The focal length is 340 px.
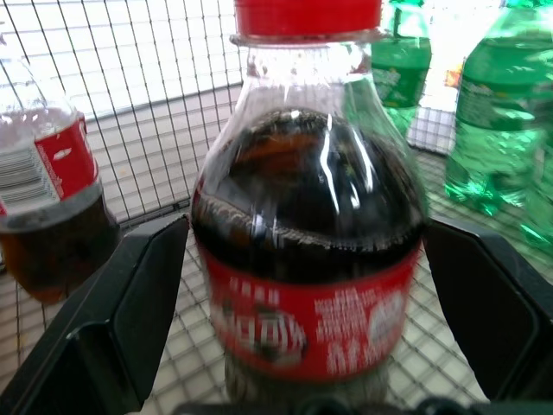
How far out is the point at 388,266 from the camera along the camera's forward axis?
0.078 meters

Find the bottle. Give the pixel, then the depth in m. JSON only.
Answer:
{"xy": [311, 251], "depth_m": 0.069}

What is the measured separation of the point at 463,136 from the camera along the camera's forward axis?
0.251 meters

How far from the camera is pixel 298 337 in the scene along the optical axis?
7.8 centimetres

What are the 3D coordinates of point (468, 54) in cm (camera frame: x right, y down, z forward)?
(13.6, -10.8, 23.8)

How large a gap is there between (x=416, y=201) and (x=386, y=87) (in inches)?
7.96

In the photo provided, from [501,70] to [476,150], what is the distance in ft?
0.184

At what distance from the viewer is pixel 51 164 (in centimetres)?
16.7

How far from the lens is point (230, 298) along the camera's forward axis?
81 mm

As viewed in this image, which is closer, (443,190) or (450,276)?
(450,276)

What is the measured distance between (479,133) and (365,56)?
8.13 inches

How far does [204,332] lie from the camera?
0.587 feet

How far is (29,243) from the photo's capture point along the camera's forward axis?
17.7 cm

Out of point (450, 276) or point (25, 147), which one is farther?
point (25, 147)

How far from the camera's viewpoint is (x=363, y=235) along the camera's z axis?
0.072 m

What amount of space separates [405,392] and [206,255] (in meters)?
0.123

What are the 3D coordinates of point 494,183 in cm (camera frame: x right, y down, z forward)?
(16.0, -1.8, 24.8)

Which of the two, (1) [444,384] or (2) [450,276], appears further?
(1) [444,384]
